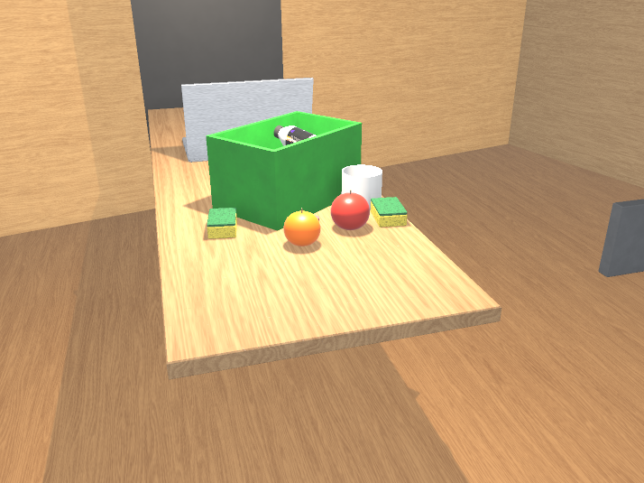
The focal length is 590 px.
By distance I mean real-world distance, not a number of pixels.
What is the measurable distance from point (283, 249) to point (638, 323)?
6.827 ft

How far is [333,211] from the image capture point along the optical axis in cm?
120.7

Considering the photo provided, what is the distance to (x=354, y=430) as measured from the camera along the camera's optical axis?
200.5 centimetres

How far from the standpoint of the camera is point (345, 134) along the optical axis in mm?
1333

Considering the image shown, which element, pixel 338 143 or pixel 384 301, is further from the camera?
pixel 338 143

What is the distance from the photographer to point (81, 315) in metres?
2.679

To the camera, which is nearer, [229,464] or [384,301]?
[384,301]

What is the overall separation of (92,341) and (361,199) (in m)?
1.736

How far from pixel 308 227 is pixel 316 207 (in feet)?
0.651

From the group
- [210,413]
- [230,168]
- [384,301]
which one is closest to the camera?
[384,301]

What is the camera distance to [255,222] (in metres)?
1.266

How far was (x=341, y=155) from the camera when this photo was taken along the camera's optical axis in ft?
4.398

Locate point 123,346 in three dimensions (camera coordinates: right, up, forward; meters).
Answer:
(-0.827, -0.435, 2.460)

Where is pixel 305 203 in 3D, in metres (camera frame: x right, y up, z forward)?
(-0.036, 0.082, 1.281)

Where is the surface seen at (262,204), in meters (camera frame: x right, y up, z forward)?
(-0.123, 0.077, 1.232)

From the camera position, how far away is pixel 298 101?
1645 millimetres

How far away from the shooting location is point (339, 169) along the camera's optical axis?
1349 millimetres

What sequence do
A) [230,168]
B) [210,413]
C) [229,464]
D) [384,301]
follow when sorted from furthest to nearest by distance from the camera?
[210,413] > [229,464] > [230,168] > [384,301]

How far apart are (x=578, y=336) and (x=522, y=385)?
0.468 meters

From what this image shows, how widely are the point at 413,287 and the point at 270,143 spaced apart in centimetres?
58.9

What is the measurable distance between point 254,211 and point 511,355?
1541 millimetres

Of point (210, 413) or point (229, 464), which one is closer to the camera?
point (229, 464)

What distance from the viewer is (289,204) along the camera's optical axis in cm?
124.0
